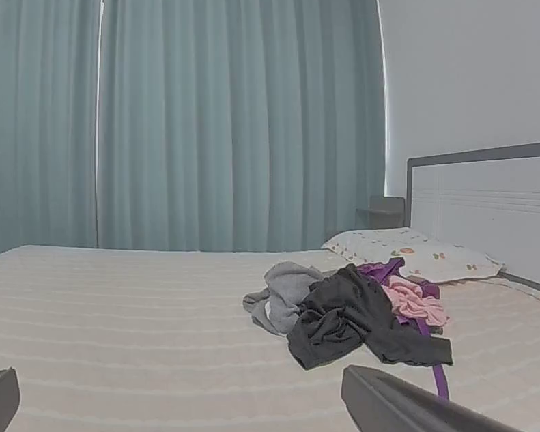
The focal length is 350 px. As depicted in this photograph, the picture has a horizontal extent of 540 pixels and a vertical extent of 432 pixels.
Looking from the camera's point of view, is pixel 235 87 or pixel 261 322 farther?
pixel 235 87

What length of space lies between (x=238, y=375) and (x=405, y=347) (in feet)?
1.049

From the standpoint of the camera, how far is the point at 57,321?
2.226ft

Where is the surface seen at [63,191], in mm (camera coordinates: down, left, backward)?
(-139, 1171, -1794)

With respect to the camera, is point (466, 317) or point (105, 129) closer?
point (466, 317)

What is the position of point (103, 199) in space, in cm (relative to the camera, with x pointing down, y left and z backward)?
(-9.0, 93.1, -184.2)

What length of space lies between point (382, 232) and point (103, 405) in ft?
4.875

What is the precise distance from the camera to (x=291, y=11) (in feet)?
6.370

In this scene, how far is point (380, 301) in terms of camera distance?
0.804m

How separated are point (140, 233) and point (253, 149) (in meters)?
0.798

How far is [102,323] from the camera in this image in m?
0.704

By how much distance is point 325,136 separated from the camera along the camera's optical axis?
6.740ft

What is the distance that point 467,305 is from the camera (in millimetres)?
938

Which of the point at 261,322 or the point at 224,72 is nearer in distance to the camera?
the point at 261,322

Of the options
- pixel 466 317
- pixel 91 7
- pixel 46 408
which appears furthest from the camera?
pixel 91 7

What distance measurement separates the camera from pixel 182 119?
188.5 cm

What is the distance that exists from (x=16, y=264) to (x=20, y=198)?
2.794ft

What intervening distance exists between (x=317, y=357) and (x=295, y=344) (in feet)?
0.159

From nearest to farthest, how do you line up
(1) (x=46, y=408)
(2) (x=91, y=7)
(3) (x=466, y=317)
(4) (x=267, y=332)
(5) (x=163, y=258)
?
(1) (x=46, y=408)
(4) (x=267, y=332)
(3) (x=466, y=317)
(5) (x=163, y=258)
(2) (x=91, y=7)

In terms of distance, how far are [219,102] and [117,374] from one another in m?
1.665

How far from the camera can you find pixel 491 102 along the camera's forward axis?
1240mm

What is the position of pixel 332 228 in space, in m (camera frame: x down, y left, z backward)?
(0.072, -0.370, -2.117)

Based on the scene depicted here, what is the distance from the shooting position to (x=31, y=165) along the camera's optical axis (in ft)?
5.724
